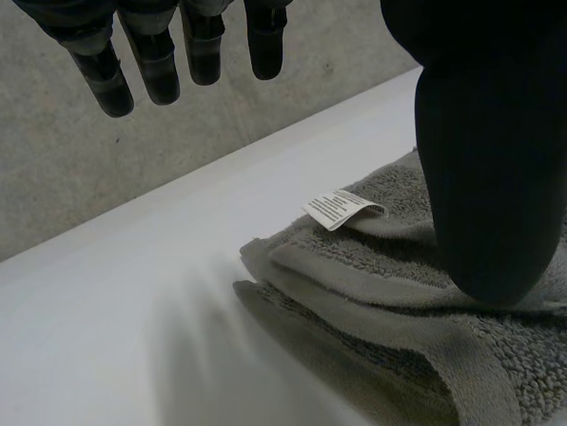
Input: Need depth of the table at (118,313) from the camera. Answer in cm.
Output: approximately 28.8cm
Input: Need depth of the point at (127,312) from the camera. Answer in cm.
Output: approximately 28.5cm
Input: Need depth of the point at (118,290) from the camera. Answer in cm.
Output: approximately 32.6cm
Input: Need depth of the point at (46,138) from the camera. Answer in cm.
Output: approximately 57.6cm
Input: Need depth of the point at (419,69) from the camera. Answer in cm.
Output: approximately 81.3cm
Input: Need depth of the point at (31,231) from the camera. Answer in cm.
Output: approximately 59.7cm
